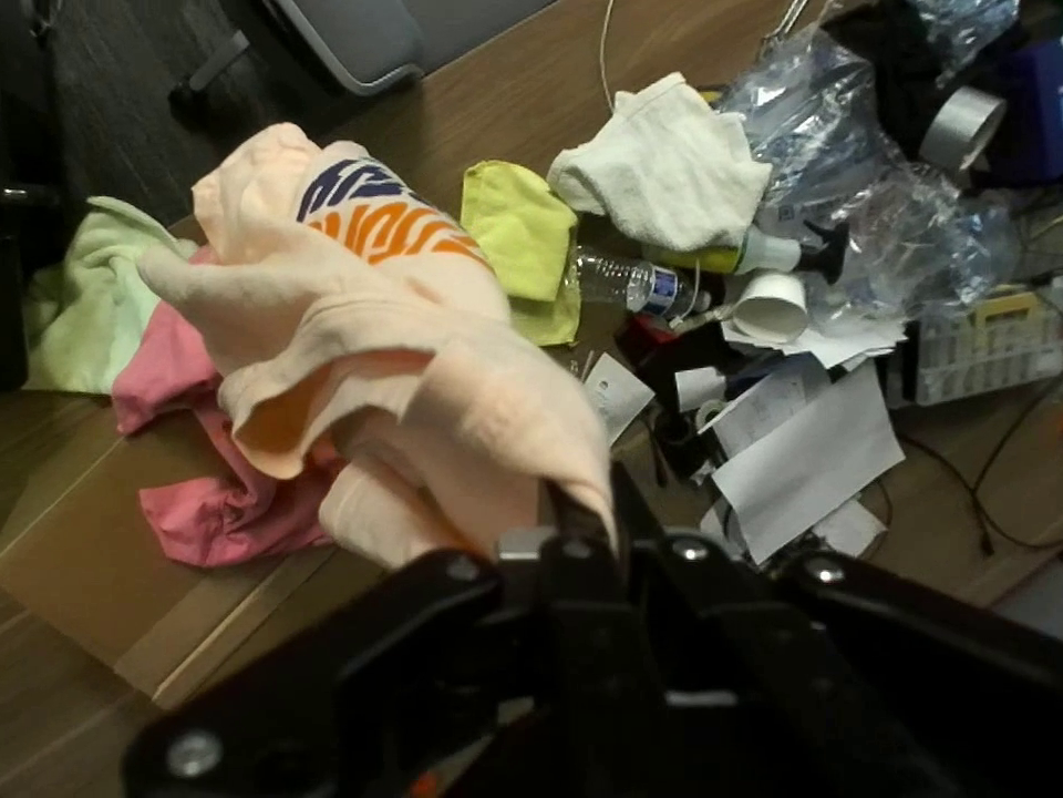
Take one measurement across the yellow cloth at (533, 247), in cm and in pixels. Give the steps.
Actual span: about 24.2 cm
Opposite edges: (487, 160), (576, 330)
Apparent span = sqrt((576 - 487)^2 + (330 - 160)^2) = 192 px
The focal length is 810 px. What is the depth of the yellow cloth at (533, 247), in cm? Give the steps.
Depth = focal length * actual span / apparent span = 810 * 24.2 / 192 = 102.1 cm
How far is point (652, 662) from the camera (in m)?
0.095
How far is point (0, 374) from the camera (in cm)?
77.4
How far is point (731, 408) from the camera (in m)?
1.101
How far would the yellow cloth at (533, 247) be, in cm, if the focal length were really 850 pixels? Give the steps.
Depth = focal length * actual span / apparent span = 850 * 24.2 / 192 = 107.1 cm
